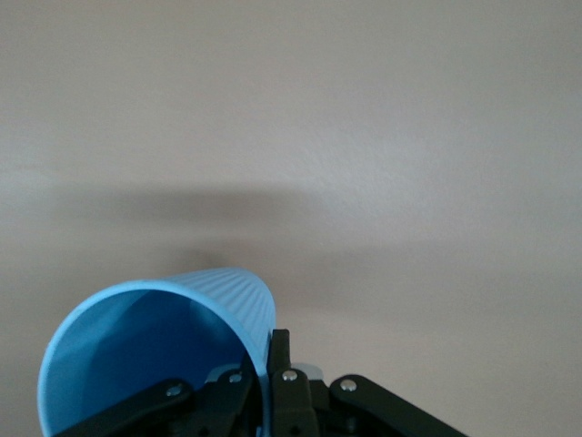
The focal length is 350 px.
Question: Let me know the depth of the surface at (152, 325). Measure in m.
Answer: 0.180 m

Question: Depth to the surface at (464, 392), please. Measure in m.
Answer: 0.324 m

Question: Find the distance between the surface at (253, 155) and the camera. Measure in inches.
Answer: 11.8 in

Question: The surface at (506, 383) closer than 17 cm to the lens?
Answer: No

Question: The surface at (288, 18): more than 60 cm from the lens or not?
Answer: No

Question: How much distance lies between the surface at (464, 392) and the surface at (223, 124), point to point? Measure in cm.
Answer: 32.6 cm

